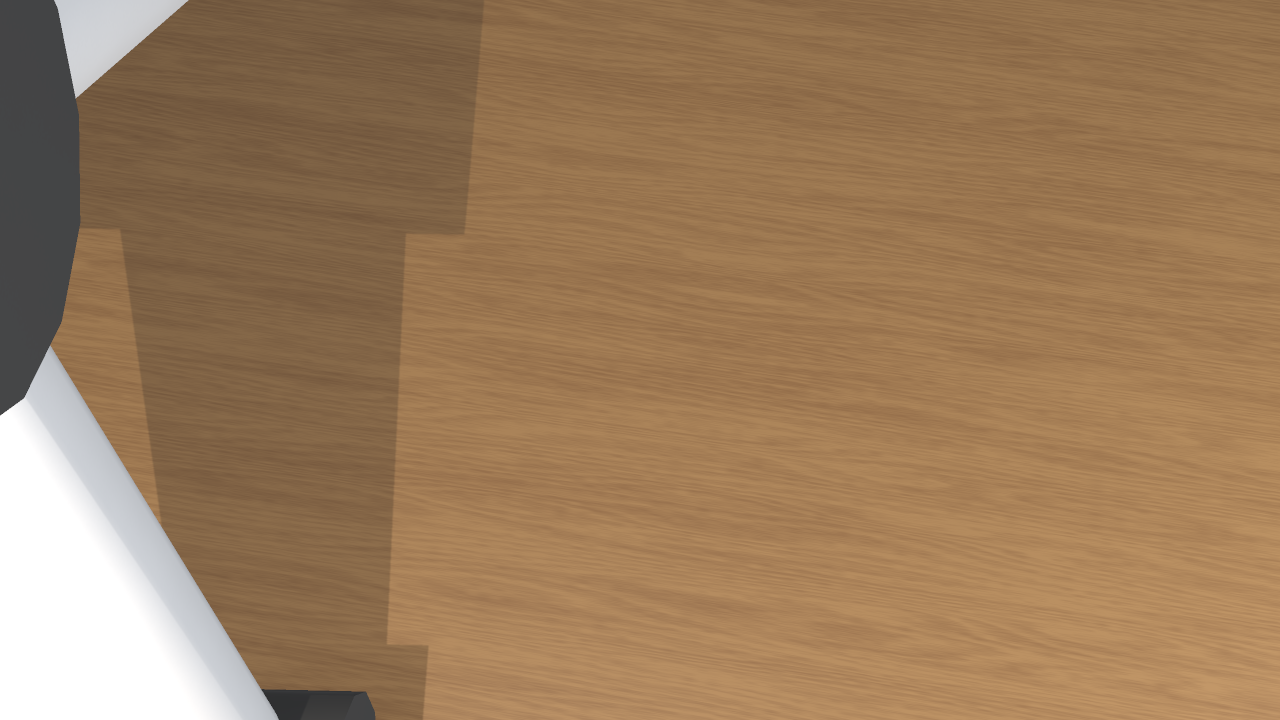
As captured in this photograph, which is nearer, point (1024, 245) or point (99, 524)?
point (99, 524)

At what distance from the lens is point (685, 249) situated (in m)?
0.810

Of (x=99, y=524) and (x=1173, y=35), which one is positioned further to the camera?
(x=1173, y=35)

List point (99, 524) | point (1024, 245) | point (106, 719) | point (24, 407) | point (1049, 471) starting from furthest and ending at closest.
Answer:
point (1024, 245), point (1049, 471), point (106, 719), point (99, 524), point (24, 407)

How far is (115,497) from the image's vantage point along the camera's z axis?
0.355 metres

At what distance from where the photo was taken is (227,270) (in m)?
0.809

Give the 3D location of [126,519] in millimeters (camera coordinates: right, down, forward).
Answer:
(-130, 40, 362)

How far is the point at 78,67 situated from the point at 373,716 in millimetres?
342

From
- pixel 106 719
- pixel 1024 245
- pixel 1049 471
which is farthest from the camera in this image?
pixel 1024 245

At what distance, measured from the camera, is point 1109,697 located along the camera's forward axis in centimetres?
71.3

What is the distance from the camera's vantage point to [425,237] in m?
0.815

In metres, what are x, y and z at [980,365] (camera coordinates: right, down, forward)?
(0.185, 0.003, 0.781)

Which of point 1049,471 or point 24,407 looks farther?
point 1049,471

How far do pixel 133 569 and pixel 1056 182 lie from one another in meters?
0.607

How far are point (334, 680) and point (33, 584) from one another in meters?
0.407

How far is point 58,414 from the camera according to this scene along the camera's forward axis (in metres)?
0.321

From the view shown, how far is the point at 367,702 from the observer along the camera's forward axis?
0.582m

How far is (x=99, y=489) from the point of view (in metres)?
0.344

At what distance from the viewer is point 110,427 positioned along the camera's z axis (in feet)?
2.540

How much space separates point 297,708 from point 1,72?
345mm

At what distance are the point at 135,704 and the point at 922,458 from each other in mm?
469

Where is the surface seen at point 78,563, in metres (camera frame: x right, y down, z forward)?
(-0.133, 0.048, 0.340)

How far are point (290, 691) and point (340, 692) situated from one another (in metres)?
0.020
